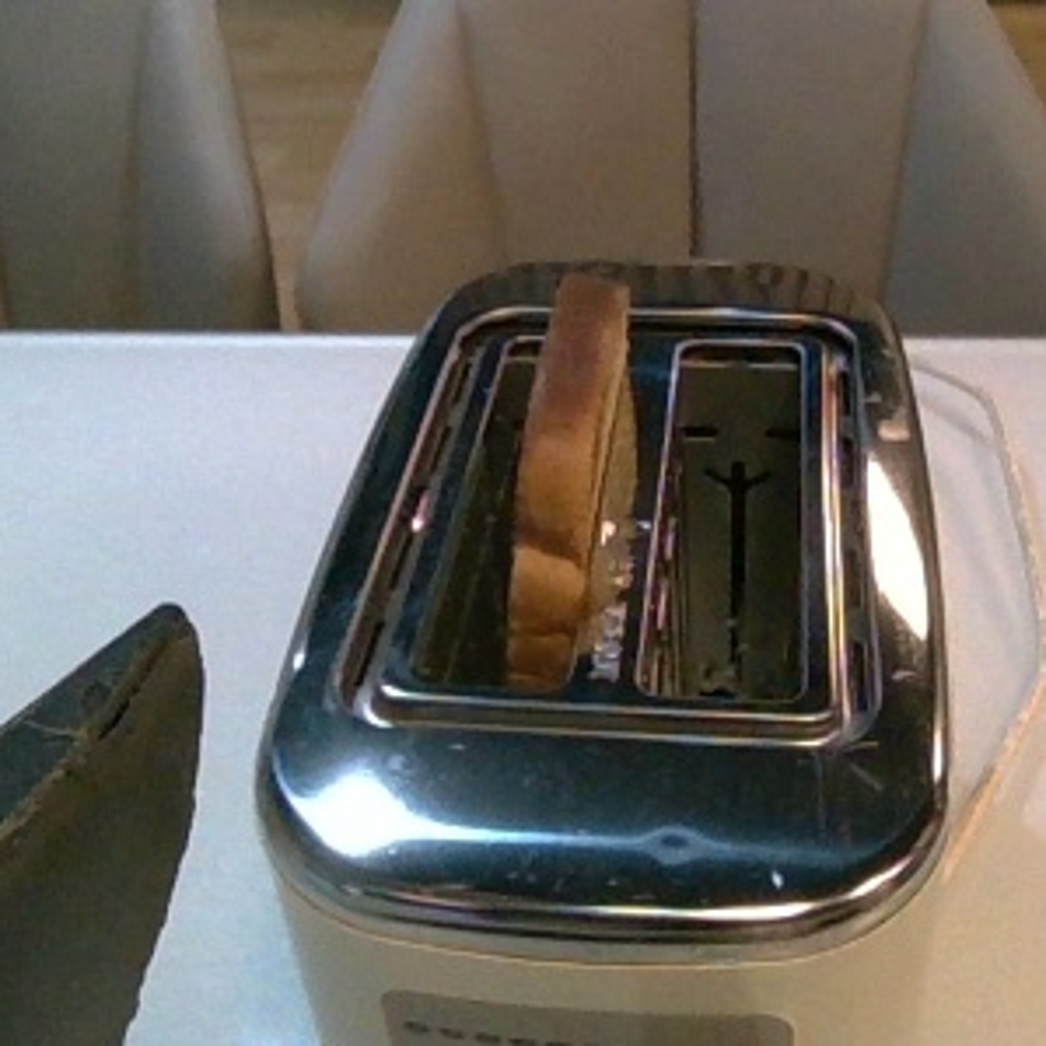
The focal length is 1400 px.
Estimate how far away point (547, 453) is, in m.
0.341
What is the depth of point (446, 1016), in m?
0.283
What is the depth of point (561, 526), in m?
0.334
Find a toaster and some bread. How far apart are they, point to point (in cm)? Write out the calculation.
Toaster: pixel (606, 914), depth ≈ 26.7 cm
Bread: pixel (575, 449), depth ≈ 34.0 cm
Offset across the image ≈ 8.5 cm
Depth offset = 34.0 − 26.7 = 7.3 cm
Straight-line distance = √(offset across the image² + depth offset²) = √(8.5² + 7.3²) = 11.2 cm
